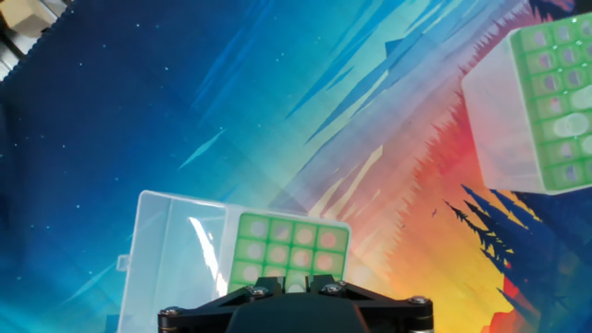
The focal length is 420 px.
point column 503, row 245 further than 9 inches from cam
yes

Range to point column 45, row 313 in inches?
The depth is 17.9 inches.

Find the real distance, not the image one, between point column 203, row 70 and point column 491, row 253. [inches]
It's about 14.3 inches.

